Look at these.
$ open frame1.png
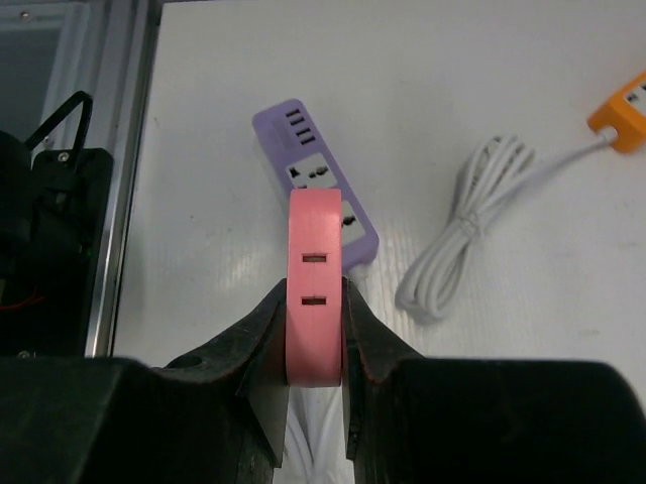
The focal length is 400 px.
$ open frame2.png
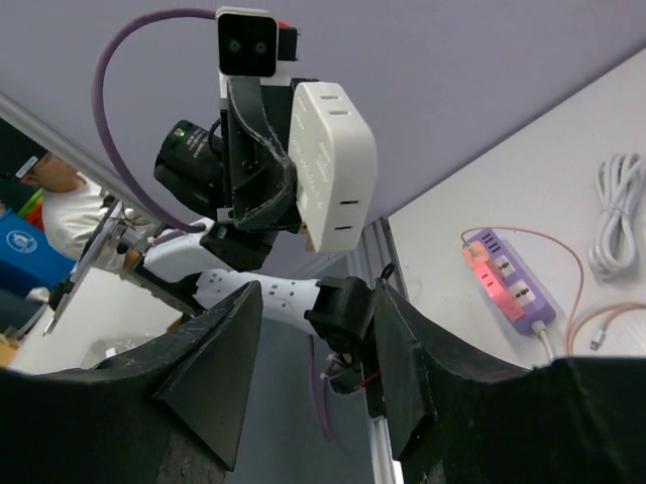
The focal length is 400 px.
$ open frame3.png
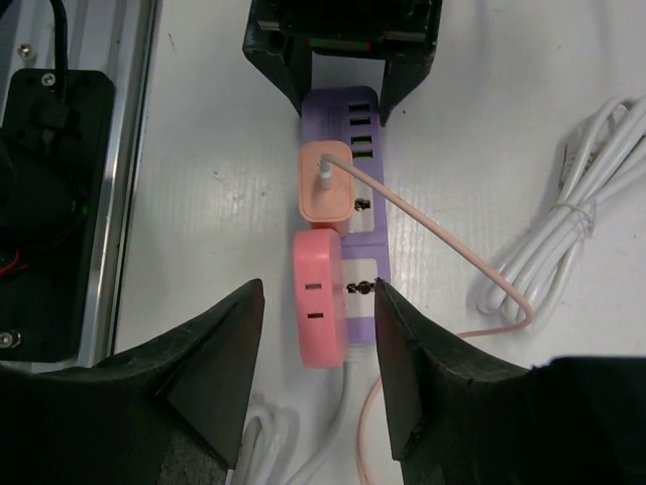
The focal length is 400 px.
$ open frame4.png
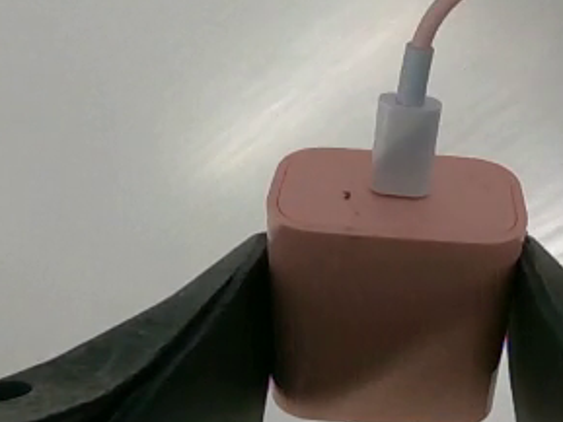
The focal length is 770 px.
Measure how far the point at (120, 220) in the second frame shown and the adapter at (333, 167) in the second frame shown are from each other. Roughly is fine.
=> Somewhere around 87cm.
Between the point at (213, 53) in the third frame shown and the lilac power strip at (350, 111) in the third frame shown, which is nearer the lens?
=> It looks like the lilac power strip at (350, 111) in the third frame shown is nearer.
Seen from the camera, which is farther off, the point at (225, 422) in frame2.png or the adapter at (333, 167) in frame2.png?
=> The adapter at (333, 167) in frame2.png sits farther back.
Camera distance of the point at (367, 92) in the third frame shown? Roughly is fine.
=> 25cm, roughly.
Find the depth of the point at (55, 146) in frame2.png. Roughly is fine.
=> Maybe 64cm.
